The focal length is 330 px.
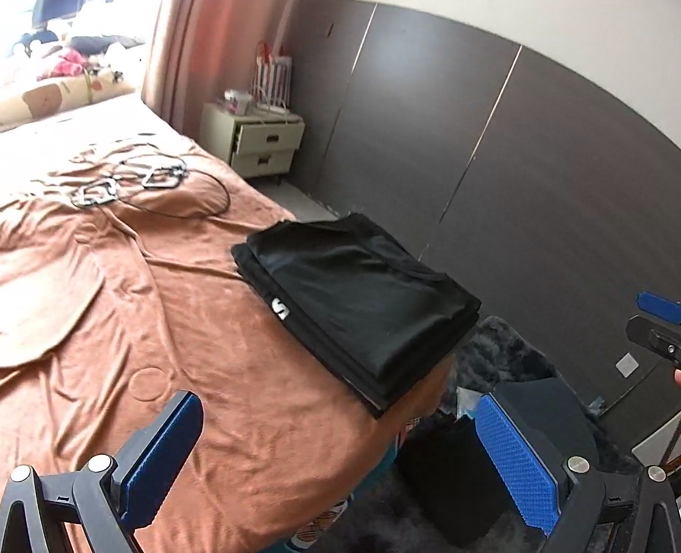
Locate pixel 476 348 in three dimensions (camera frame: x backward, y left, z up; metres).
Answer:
(-1.209, -0.539, -0.278)

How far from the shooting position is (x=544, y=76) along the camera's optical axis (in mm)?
853

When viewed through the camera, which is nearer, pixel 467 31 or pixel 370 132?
pixel 467 31

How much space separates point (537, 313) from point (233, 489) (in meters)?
1.262

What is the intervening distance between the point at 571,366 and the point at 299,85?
1.891 m

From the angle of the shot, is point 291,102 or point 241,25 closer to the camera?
point 241,25

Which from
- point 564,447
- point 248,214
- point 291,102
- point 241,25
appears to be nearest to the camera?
point 248,214

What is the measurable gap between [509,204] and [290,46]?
1.415m

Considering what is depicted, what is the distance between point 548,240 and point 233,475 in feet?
4.022

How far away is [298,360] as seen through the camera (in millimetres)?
474

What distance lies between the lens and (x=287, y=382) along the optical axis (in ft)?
1.443

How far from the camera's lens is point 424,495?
0.684 metres

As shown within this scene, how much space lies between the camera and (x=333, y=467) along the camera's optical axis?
0.362m

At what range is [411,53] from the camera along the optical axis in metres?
1.146

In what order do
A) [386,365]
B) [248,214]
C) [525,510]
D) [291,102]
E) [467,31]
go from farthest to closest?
[291,102] → [467,31] → [248,214] → [386,365] → [525,510]

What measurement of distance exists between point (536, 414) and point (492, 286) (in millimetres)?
559

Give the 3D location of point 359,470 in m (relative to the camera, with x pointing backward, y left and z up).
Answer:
(-0.393, -0.027, -0.263)

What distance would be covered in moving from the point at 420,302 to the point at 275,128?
4.236 ft

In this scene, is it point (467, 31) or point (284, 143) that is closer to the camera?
point (467, 31)

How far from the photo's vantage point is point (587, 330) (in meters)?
1.026

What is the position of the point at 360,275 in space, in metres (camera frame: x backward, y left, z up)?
(-0.532, -0.032, 0.002)

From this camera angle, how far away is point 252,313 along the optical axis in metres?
0.513

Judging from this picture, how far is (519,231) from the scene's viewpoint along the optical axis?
3.696 ft
